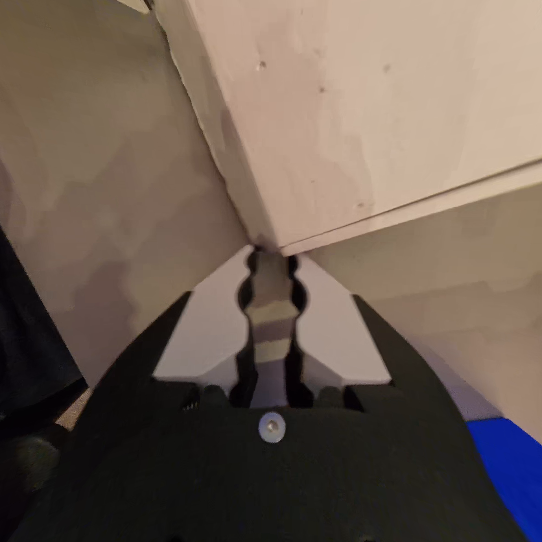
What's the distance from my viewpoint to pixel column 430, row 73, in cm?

8.1 cm

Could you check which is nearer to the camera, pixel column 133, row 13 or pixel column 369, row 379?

pixel column 369, row 379

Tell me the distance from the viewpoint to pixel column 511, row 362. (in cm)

17.6 cm

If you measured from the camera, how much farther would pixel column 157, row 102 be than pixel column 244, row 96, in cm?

5.2 cm

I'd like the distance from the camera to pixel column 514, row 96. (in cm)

7.8 cm

